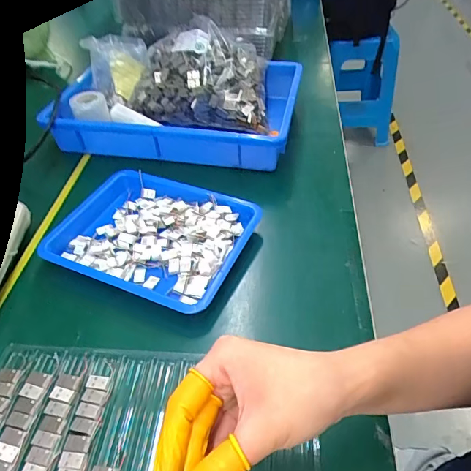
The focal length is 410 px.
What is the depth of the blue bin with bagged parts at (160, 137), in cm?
65.1
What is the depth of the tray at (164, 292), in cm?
48.8
